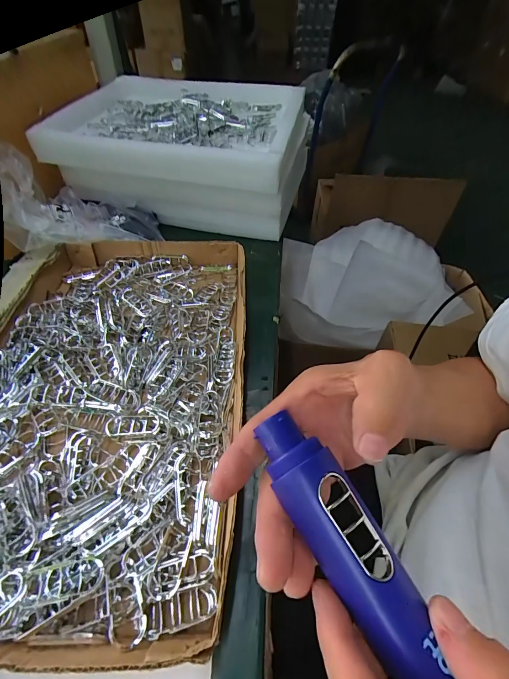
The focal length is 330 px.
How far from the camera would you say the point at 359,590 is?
6.02 inches

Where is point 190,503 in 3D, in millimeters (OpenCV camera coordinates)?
(-53, 135, 275)

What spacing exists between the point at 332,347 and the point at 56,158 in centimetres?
67.9

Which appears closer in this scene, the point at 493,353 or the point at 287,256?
the point at 493,353

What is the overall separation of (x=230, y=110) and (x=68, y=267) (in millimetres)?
387

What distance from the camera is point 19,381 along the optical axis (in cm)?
33.3

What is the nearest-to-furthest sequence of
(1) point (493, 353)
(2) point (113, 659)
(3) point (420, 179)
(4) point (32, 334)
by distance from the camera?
(2) point (113, 659) → (1) point (493, 353) → (4) point (32, 334) → (3) point (420, 179)

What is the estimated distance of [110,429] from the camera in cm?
30.7

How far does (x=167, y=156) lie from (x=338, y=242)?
76.4 centimetres

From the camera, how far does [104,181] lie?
0.512 metres

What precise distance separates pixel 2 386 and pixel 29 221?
0.223 metres

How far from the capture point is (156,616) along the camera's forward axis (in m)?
0.223

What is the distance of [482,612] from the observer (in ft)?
0.758

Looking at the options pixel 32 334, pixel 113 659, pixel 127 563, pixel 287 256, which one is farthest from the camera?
pixel 287 256

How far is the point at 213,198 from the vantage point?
0.497 metres

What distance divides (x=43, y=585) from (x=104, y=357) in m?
0.203

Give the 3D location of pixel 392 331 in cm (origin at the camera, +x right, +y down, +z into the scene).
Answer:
(30.2, -1.9, 73.0)

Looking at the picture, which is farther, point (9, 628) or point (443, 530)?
point (443, 530)

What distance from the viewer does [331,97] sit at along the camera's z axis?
1.399m

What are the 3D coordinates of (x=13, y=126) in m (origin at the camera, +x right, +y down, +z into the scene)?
(-0.317, -0.280, 0.438)

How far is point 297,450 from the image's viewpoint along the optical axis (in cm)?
17.5

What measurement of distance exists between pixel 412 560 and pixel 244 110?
70.8 centimetres

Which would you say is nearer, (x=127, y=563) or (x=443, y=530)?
(x=127, y=563)
